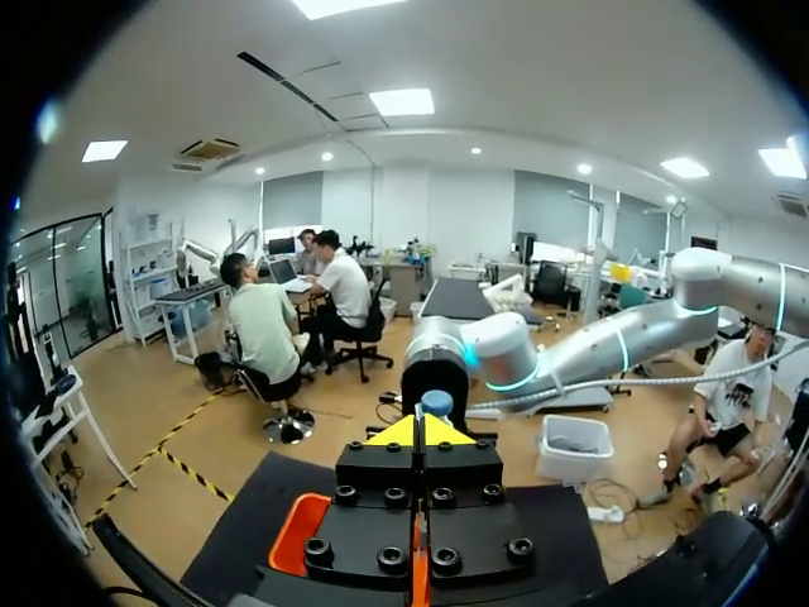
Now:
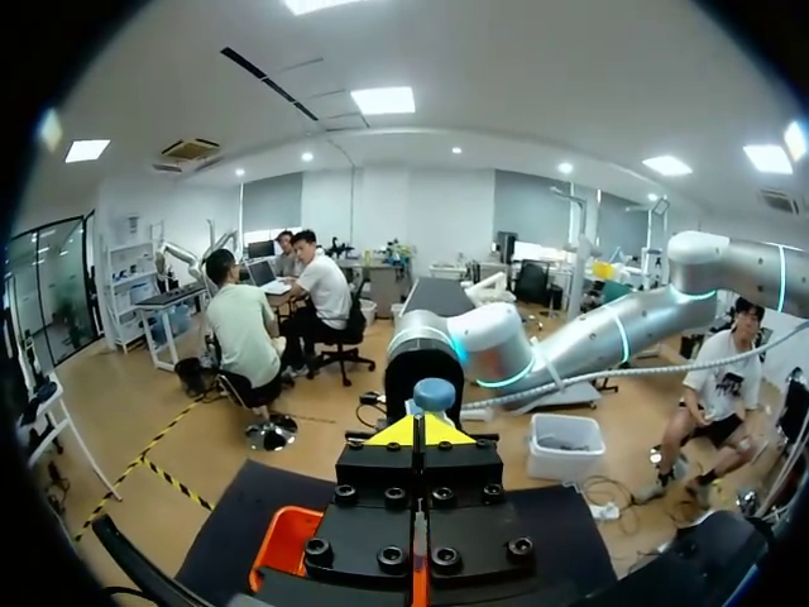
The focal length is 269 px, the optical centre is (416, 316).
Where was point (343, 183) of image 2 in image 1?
[363, 183]
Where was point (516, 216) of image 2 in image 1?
[535, 217]
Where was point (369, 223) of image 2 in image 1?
[390, 221]
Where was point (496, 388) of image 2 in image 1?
[502, 392]
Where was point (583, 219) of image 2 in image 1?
[600, 222]
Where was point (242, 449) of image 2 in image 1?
[259, 441]
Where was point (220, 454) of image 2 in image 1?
[238, 446]
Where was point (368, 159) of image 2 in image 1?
[388, 159]
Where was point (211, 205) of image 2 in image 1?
[232, 203]
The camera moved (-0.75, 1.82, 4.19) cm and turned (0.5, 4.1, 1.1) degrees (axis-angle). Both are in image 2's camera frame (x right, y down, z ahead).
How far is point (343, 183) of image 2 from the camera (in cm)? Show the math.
In image 1: (363, 183)
Lens distortion: too large to triangulate
Depth ≈ 451.6 cm
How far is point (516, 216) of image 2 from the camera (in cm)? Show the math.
In image 1: (535, 217)
Lens distortion: too large to triangulate
Depth ≈ 463.3 cm
